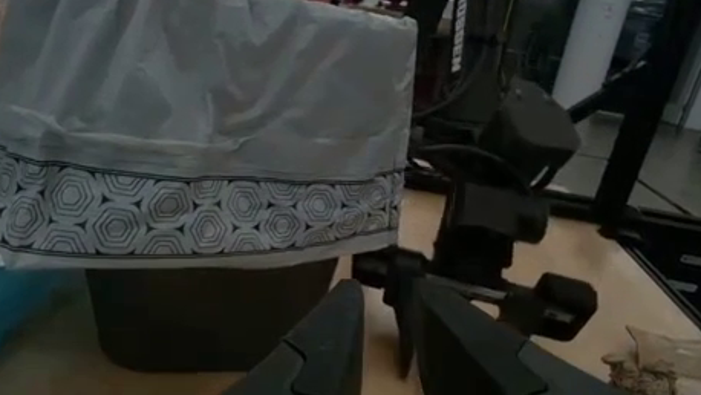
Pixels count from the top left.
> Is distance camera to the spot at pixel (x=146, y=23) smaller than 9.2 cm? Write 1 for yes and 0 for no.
0
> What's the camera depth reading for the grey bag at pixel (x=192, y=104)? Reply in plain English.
The grey bag at pixel (x=192, y=104) sits about 22 cm away.
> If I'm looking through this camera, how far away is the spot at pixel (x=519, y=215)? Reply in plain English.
Depth: 35 cm.
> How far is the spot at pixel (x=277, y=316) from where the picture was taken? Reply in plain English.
Approximately 32 cm.
